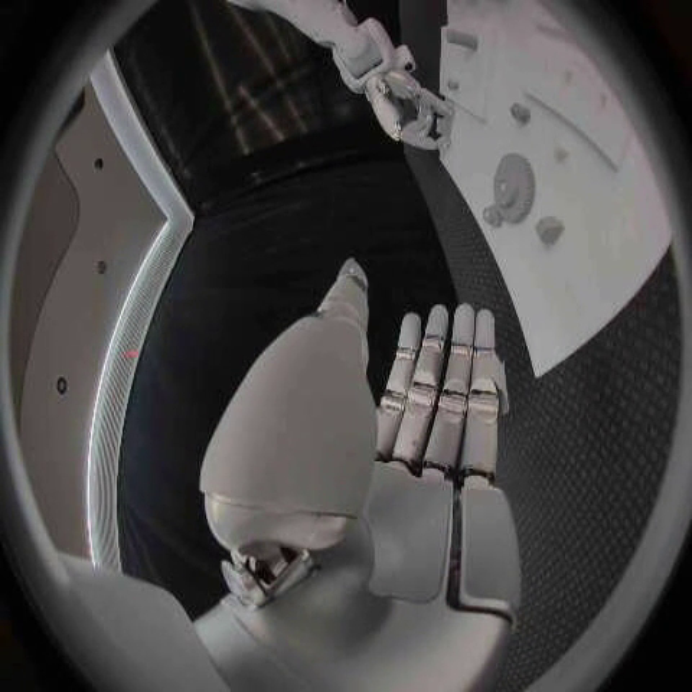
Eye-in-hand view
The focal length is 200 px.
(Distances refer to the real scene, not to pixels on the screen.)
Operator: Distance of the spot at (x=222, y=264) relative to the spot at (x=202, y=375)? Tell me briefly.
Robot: Approximately 62.0 cm.
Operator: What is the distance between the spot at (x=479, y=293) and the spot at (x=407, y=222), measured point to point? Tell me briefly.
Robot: Estimated: 80.6 cm.
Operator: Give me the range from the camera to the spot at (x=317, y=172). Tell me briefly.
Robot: Looks like 132.8 cm.
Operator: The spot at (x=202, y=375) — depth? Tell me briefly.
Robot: That's 77.5 cm.
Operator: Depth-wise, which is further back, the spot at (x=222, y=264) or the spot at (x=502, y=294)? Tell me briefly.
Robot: My answer is the spot at (x=222, y=264).
